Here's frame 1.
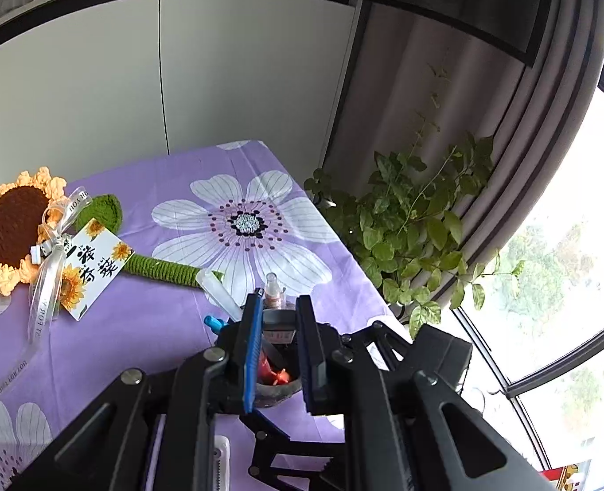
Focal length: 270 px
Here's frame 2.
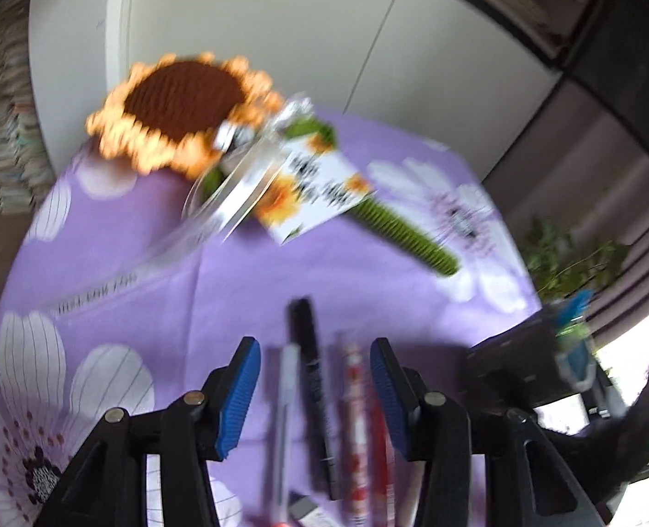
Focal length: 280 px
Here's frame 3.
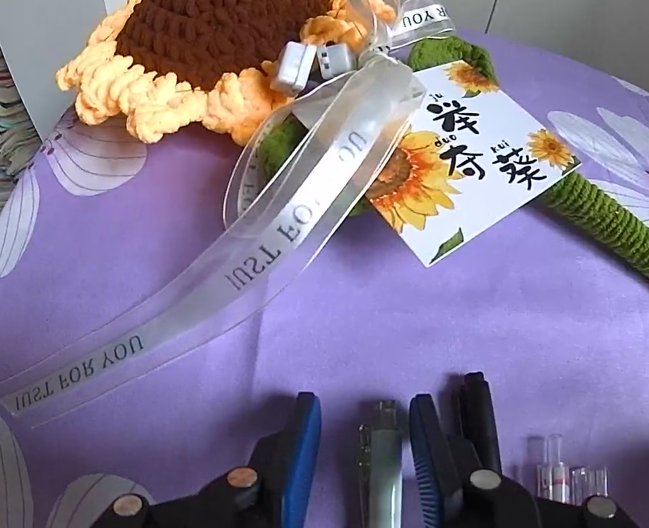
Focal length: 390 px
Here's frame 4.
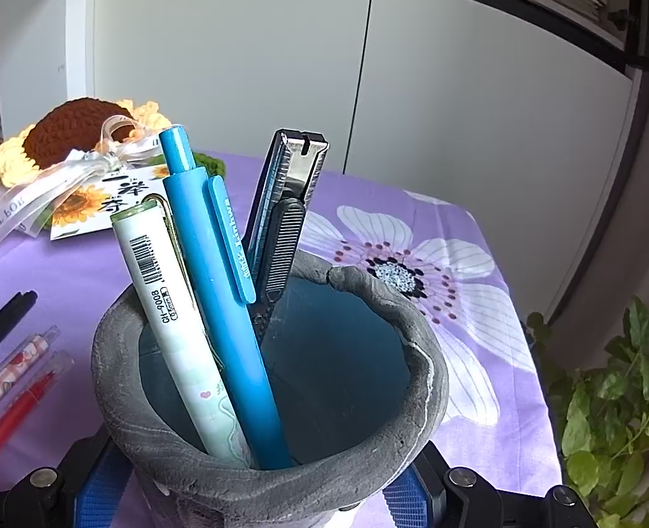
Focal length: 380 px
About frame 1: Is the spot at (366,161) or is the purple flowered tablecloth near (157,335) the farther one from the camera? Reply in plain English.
The spot at (366,161) is the farther one.

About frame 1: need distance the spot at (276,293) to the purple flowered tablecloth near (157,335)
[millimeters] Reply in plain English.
approx 172 millimetres

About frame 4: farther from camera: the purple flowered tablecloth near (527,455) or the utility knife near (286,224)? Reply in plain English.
The purple flowered tablecloth is the more distant one.

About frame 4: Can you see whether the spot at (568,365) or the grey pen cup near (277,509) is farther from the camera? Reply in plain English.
The spot at (568,365) is more distant.

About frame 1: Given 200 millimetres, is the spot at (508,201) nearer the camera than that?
nope

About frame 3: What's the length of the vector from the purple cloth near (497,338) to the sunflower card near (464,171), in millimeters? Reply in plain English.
It comes to 68 millimetres.

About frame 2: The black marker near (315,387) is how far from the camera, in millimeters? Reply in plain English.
162 millimetres, roughly.

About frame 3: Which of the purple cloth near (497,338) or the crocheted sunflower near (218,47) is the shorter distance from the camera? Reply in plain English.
It's the purple cloth.

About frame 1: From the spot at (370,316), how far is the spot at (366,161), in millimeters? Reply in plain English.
Around 664 millimetres, point to point.

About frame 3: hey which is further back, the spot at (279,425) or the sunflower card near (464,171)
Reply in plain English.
The sunflower card near (464,171) is the more distant one.

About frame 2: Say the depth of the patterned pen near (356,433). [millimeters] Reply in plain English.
Roughly 151 millimetres.

